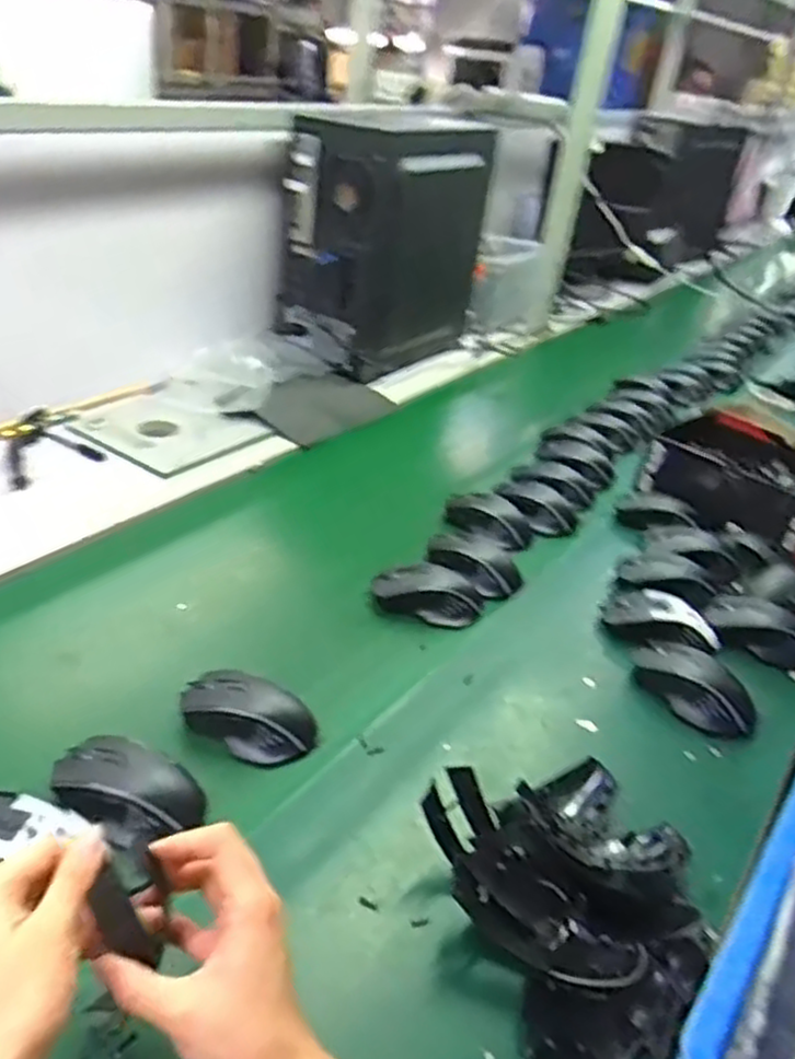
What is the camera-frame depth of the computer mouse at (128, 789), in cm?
60.4
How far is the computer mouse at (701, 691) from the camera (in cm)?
77.5
